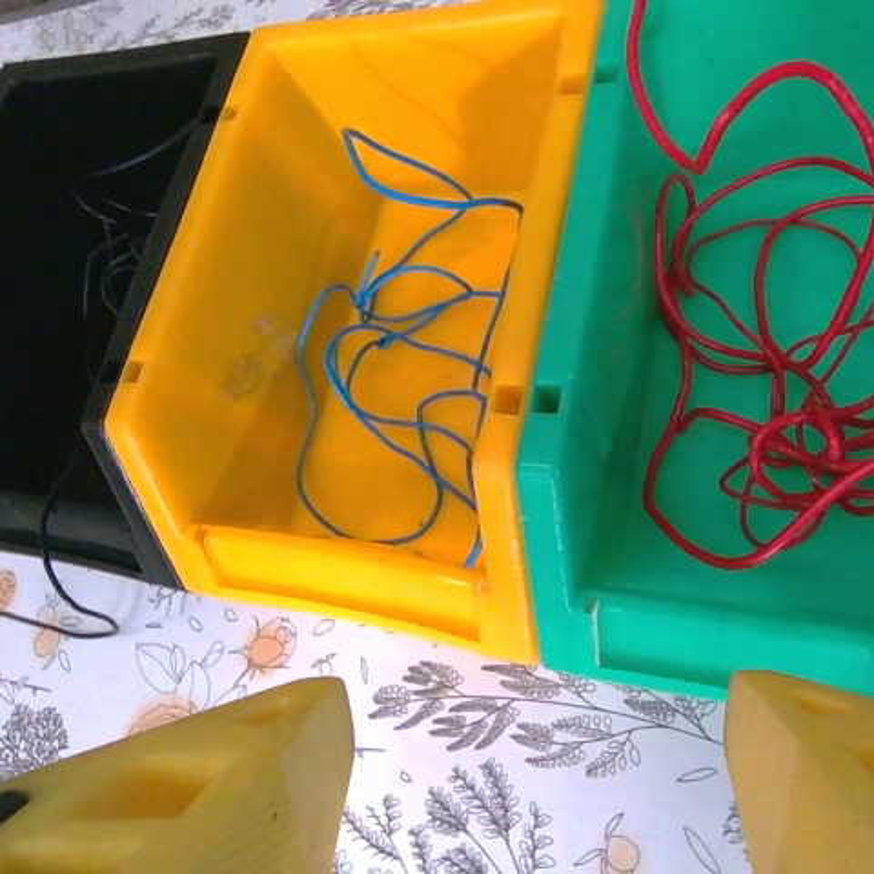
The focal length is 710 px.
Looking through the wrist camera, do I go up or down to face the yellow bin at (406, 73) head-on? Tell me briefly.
In the picture, up.
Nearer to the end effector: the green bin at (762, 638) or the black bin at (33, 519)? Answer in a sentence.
It's the green bin.
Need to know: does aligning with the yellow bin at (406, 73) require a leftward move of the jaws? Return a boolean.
True
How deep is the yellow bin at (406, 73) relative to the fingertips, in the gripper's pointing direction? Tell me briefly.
Roughly 189 mm ahead of the tips.
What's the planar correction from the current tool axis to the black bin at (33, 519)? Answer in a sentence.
It's 177 mm to the left and 62 mm down.
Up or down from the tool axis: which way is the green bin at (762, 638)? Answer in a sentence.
It's down.
